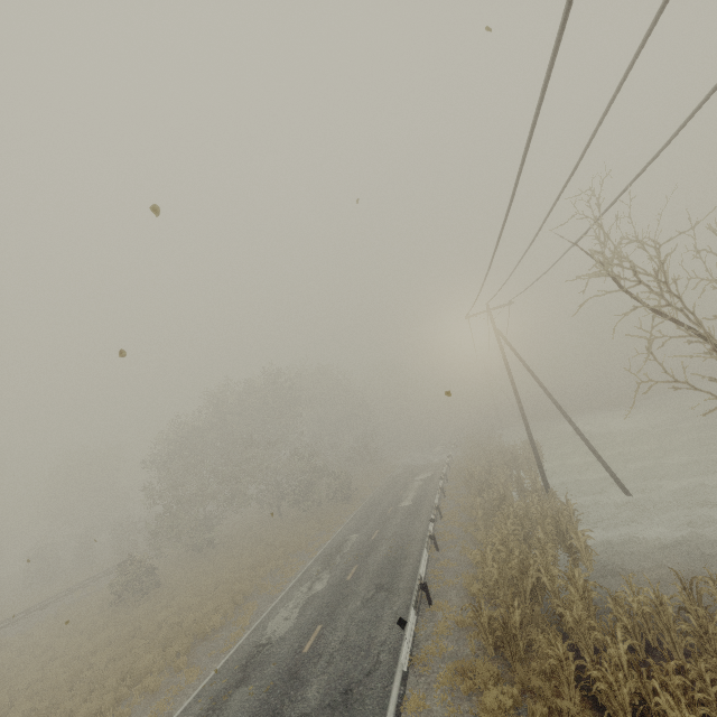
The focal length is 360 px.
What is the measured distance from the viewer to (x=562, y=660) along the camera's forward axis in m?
8.29

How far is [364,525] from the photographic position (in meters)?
25.6

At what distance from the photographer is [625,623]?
846cm

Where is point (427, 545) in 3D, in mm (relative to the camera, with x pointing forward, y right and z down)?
(17531, 3369, 9122)

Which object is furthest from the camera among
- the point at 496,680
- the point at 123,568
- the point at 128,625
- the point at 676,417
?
the point at 676,417

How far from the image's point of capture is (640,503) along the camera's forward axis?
60.3 ft

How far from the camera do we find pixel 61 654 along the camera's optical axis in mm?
18984

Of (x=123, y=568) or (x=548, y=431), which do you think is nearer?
(x=123, y=568)

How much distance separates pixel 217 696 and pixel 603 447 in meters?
33.4

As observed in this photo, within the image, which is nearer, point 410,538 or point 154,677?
point 154,677

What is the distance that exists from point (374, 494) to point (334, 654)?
78.5 ft

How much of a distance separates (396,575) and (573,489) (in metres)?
13.9

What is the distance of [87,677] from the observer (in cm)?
1541

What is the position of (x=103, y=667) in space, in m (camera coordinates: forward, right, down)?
(15.98, -11.36, 13.75)

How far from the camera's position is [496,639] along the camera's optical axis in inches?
394

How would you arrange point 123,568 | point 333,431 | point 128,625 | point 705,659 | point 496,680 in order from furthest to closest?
point 333,431, point 123,568, point 128,625, point 496,680, point 705,659

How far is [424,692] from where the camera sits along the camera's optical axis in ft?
31.4

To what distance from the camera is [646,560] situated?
1328cm

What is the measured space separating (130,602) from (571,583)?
1041 inches

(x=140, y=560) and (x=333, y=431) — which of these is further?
(x=333, y=431)

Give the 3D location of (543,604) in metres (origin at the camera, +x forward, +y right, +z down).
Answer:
(12.38, 6.40, 8.49)
